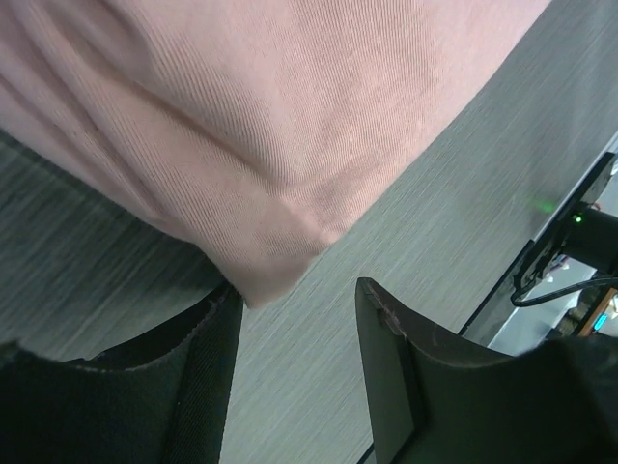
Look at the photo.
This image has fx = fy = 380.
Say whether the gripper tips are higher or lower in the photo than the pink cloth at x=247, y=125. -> Lower.
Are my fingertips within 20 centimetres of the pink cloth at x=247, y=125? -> Yes.
